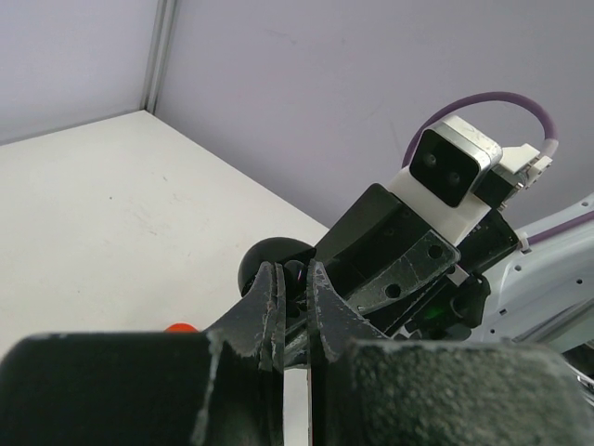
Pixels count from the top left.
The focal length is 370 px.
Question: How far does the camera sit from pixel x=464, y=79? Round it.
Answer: 0.62 m

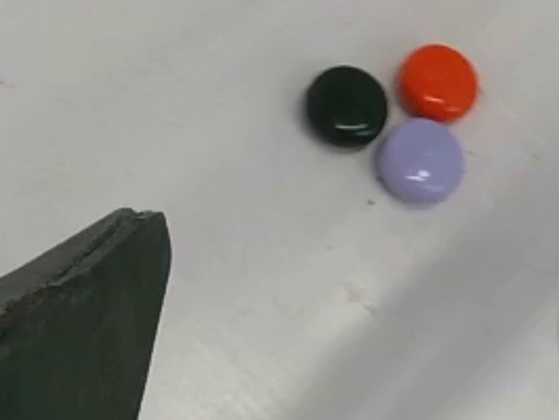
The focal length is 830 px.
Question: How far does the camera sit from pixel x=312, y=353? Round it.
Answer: 0.43 m

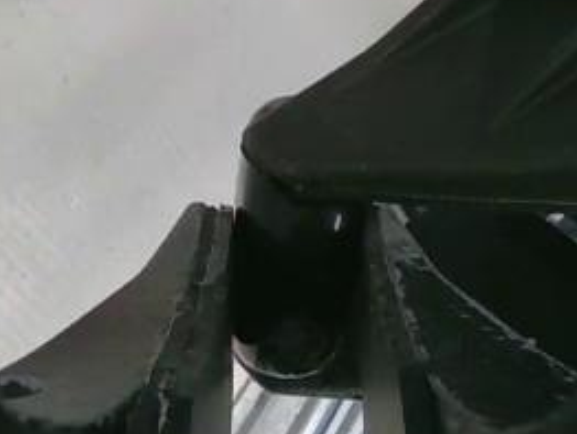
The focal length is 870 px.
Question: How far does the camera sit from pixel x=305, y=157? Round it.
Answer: 0.13 m

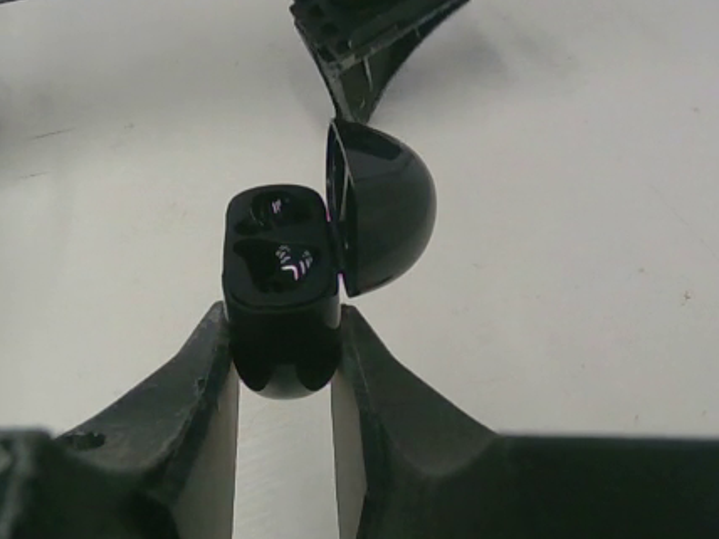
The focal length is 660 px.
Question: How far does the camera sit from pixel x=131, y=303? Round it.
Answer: 0.38 m

